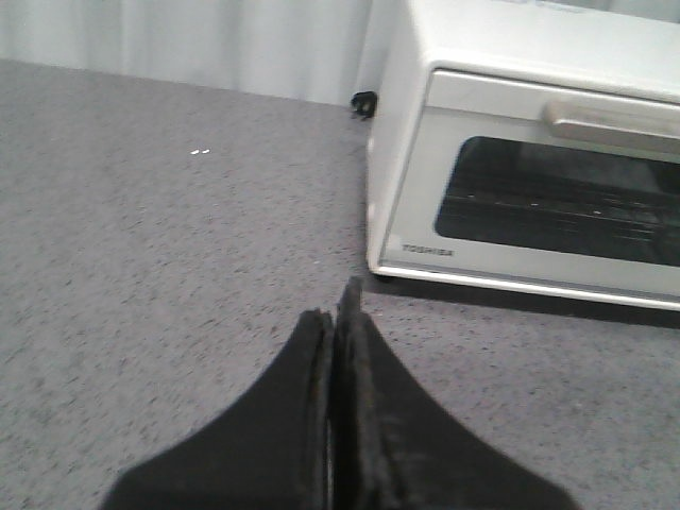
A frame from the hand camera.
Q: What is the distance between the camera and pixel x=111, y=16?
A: ~659 mm
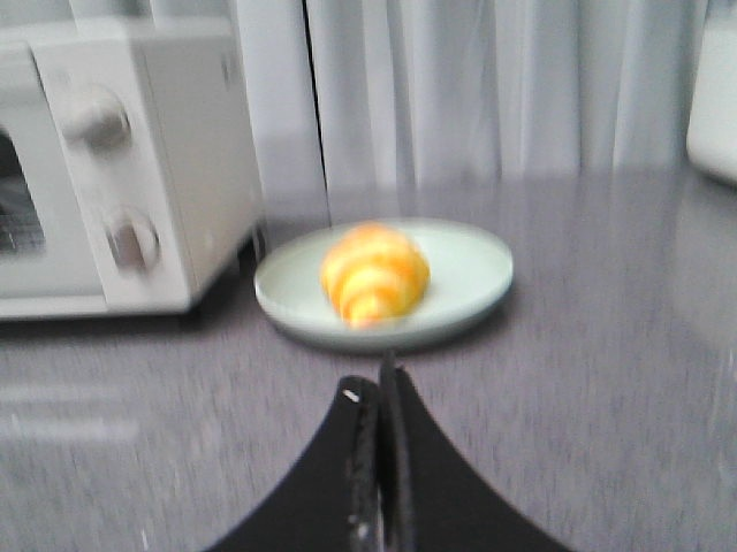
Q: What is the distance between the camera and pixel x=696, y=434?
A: ~278 mm
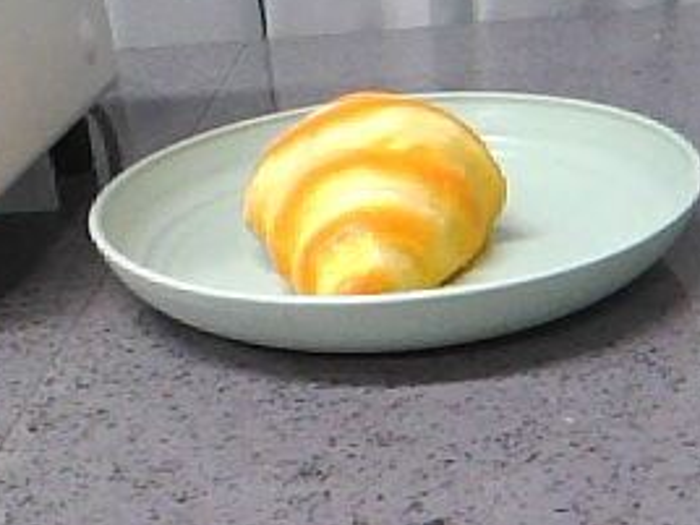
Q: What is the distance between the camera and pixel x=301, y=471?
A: ~312 mm
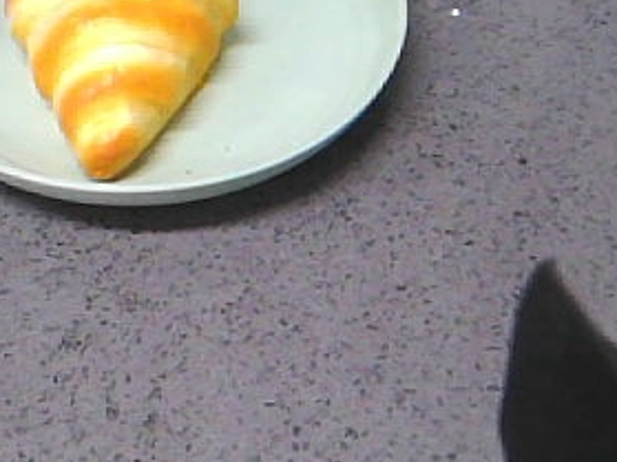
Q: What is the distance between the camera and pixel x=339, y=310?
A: ~346 mm
